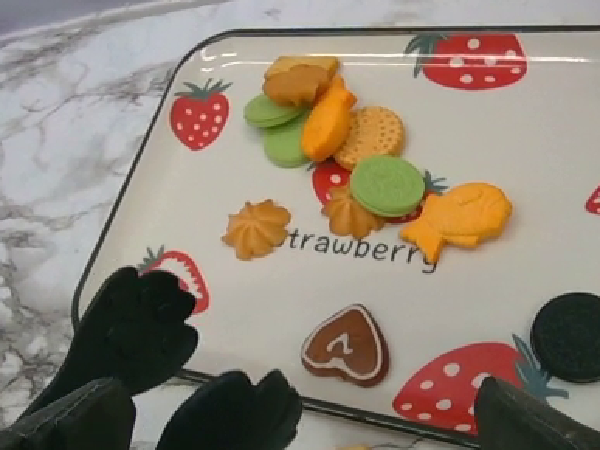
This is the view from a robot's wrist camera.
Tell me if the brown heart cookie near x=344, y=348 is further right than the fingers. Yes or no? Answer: Yes
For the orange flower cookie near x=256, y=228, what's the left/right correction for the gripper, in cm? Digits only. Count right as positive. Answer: -3.4
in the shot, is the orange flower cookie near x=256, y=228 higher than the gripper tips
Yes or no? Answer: Yes
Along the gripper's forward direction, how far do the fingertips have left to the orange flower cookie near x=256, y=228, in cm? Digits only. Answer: 21.1
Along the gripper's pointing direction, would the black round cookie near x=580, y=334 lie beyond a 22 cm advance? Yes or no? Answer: No
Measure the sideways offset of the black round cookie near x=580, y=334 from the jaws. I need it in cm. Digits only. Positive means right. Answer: 13.5
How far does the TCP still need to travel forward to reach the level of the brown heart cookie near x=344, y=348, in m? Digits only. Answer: 0.122
